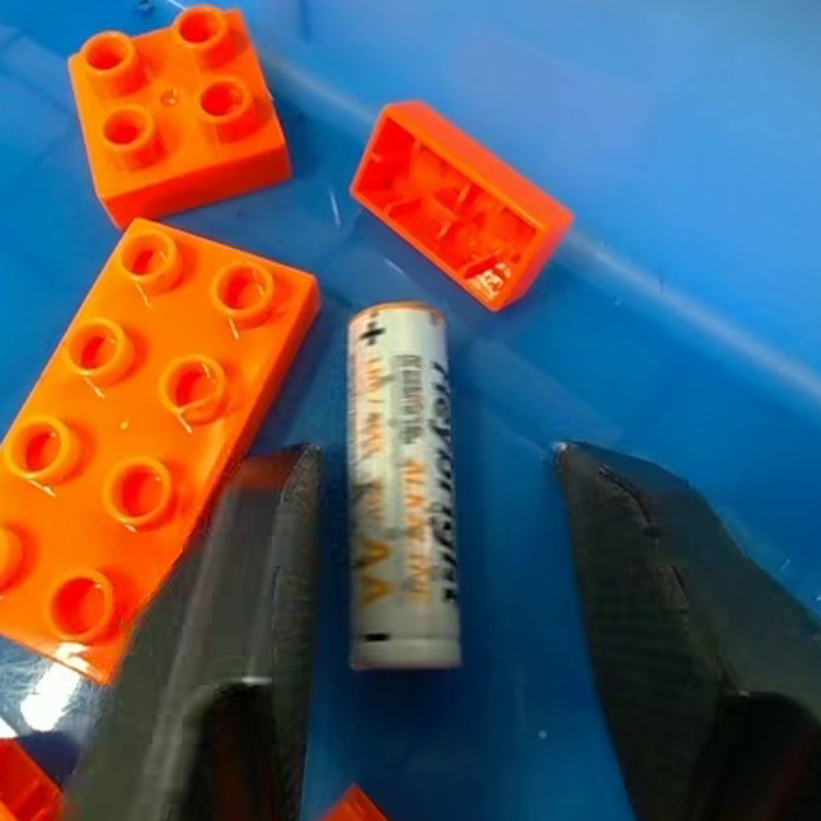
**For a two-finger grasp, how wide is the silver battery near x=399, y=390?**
1.4 cm

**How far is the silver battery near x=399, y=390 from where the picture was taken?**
10.1 cm

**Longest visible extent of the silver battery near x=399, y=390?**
4.9 cm

